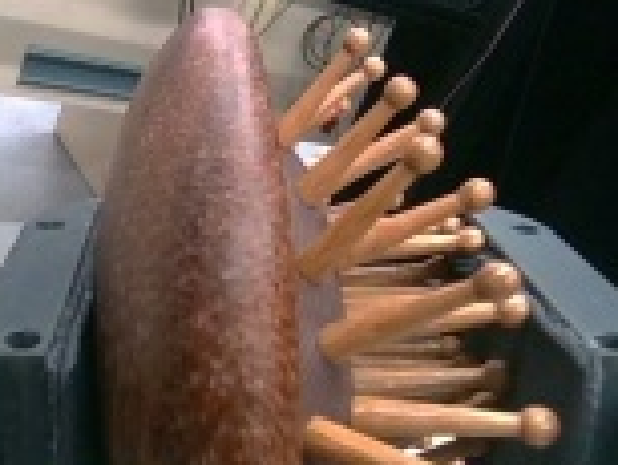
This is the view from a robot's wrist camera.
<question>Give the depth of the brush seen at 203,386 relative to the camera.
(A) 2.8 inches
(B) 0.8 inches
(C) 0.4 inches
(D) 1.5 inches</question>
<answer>A</answer>
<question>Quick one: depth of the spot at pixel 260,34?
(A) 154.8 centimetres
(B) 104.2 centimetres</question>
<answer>A</answer>
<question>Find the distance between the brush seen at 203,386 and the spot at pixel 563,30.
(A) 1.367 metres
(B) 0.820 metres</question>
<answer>A</answer>
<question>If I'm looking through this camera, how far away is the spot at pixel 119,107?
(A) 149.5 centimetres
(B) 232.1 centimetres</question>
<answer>A</answer>
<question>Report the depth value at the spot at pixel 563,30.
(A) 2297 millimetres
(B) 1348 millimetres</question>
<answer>B</answer>
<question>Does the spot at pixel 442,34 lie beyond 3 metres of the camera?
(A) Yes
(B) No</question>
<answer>B</answer>
